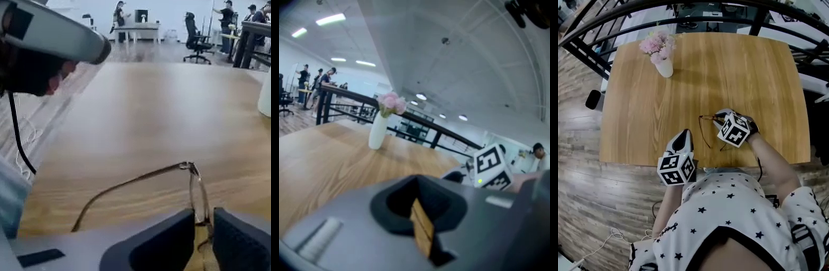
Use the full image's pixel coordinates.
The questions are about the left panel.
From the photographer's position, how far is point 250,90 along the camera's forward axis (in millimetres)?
375

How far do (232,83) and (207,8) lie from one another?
18.789 feet

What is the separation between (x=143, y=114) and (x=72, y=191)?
18.9 cm

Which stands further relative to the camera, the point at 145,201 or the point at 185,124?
the point at 185,124

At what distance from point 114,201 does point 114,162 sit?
6.3 centimetres

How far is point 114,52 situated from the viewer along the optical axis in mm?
4268

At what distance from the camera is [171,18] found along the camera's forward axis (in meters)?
4.49

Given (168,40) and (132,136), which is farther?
(168,40)

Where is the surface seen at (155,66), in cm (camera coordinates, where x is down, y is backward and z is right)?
(-27.4, -57.2, 6.4)

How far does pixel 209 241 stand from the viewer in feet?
0.41

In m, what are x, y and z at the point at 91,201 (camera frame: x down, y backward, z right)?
(0.080, -0.192, -0.058)

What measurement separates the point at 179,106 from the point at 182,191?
20.9cm

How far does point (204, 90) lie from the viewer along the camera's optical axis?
0.38 meters

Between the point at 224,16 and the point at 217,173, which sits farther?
the point at 224,16

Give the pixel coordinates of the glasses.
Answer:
(198, 188)

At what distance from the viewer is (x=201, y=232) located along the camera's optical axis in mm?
135

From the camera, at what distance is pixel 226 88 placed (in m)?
0.39

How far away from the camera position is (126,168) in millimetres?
222
